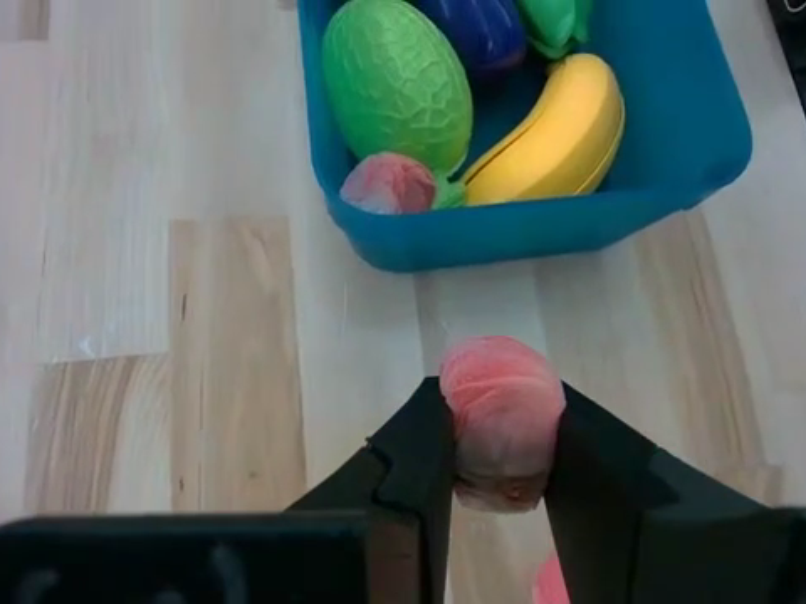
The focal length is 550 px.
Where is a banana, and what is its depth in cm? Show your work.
Pixel: (551, 135)
Edge pixels: (522, 121), (599, 182)
Span in pixels = √((599 − 522)² + (182 − 121)²) = 98 px
Physical span ≈ 3.6 cm
Distance = focal length × physical span ÷ span in pixels = 550 × 3.6 ÷ 98 = 20.2 cm
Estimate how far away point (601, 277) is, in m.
0.221
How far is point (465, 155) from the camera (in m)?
0.194
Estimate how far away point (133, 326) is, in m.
0.211
